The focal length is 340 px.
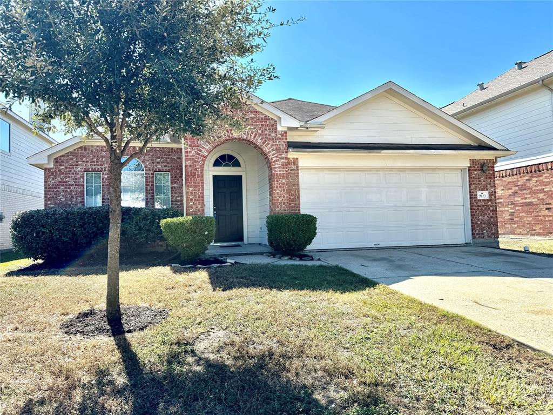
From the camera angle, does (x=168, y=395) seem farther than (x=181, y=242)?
No

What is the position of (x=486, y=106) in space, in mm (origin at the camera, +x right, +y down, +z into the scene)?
(9234, -4457, 14906)

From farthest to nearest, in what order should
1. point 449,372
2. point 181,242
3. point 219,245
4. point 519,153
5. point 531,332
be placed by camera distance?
point 519,153, point 219,245, point 181,242, point 531,332, point 449,372

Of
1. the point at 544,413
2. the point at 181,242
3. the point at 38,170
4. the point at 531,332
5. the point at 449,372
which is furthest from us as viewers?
the point at 38,170

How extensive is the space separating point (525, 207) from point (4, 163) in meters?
20.7

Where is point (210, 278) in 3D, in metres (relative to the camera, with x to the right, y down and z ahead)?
(-1.21, 1.30, 6.25)

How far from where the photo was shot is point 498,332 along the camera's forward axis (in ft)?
11.5

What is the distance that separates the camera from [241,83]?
15.2ft

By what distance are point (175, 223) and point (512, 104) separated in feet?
46.7

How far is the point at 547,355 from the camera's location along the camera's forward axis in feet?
9.86

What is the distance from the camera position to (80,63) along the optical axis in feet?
11.4

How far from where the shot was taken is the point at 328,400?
249 cm

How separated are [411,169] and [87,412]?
10.3 metres

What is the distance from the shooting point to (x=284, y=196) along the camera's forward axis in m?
9.64

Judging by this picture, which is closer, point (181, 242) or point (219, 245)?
point (181, 242)

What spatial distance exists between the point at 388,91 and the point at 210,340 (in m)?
9.95

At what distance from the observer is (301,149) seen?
31.3ft

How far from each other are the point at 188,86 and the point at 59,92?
1.30 metres

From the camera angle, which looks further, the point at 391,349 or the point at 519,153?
the point at 519,153

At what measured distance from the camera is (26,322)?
13.8 ft

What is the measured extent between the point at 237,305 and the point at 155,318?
1.05 meters

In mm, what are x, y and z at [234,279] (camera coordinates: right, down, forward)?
(-744, 1281, 6020)

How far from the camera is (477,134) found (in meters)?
11.0
